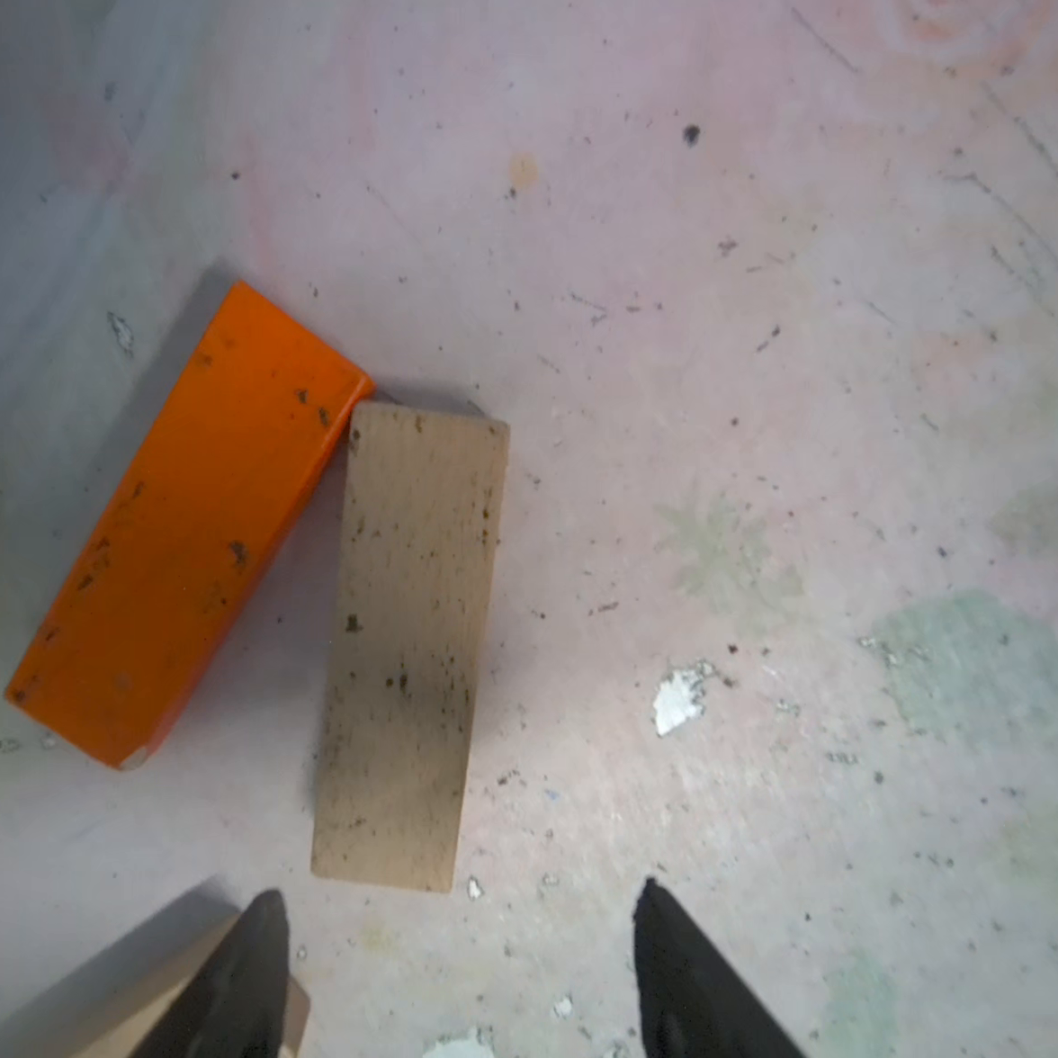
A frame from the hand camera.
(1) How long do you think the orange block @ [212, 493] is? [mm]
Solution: 87 millimetres
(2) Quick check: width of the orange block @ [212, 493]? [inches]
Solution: 1.2 inches
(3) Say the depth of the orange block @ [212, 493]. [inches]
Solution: 4.4 inches
